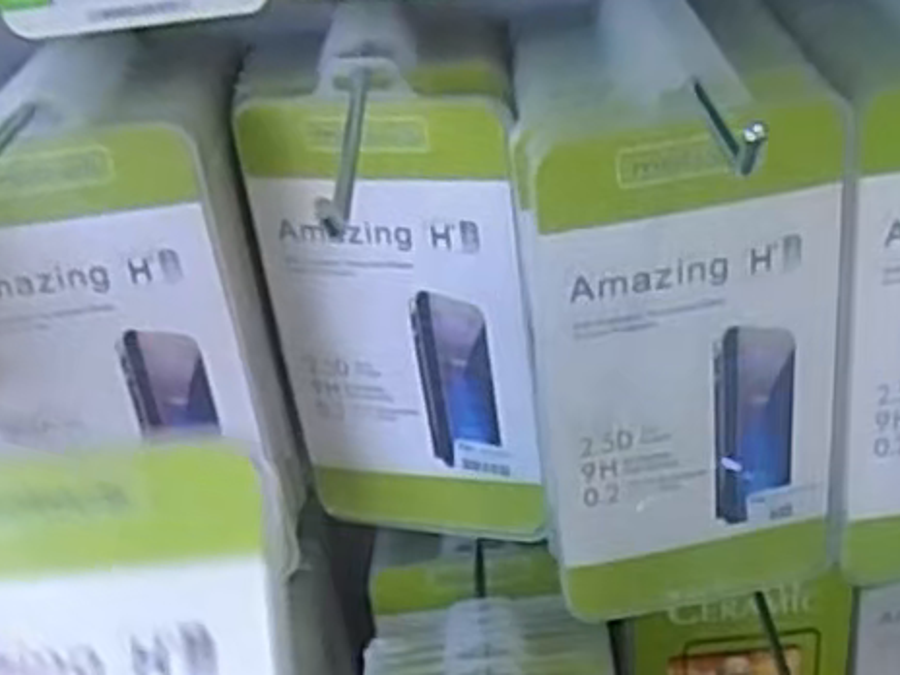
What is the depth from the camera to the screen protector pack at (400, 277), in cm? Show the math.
Opposite edges: (425, 64), (468, 536)
True size parallel to the image plane: about 15.6 cm
Size in pixels = sqrt((468 - 425)^2 + (536 - 64)^2) = 474 px
Focal length: about 1240 px
Distance = focal length * true size / size in pixels = 1240 * 15.6 / 474 = 40.8 cm
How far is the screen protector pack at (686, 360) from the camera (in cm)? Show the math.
Opposite edges: (683, 132), (680, 605)
True size parallel to the image plane: about 13.8 cm
Size in pixels = sqrt((683 - 680)^2 + (605 - 132)^2) = 473 px
Distance = focal length * true size / size in pixels = 1240 * 13.8 / 473 = 36.2 cm
